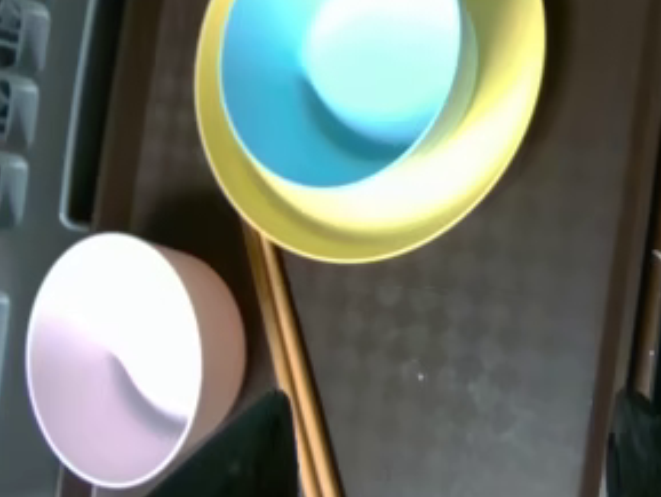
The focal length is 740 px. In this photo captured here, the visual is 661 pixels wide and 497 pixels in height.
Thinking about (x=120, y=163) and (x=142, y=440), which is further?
(x=120, y=163)

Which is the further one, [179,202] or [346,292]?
[179,202]

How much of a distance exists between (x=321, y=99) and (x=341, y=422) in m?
0.154

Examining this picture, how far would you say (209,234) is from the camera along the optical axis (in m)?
0.410

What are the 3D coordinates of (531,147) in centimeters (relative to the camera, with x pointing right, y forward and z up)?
(8.6, 30.8, 4.3)

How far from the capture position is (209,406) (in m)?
0.367

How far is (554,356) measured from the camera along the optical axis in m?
0.303

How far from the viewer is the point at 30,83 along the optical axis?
401mm

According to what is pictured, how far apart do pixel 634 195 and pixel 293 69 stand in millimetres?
173

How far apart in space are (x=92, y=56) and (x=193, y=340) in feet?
0.576

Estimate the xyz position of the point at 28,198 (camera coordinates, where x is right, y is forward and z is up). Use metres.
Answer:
(-0.154, 0.410, 0.027)

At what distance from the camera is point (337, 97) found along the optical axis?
1.166 ft

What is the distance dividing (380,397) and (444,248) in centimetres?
7.6

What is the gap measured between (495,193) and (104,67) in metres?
0.238

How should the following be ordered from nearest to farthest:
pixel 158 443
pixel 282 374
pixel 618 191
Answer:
1. pixel 618 191
2. pixel 282 374
3. pixel 158 443

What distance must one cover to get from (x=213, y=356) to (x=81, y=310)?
97 millimetres

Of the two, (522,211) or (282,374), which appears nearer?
(522,211)

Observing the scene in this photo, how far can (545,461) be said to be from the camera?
0.306 m

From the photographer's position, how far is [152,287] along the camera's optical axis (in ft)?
1.376

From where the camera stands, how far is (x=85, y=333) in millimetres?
427

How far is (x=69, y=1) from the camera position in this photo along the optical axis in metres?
0.407

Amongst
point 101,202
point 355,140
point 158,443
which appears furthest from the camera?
point 101,202

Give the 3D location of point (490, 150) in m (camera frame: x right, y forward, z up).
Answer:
(0.069, 0.311, 0.042)
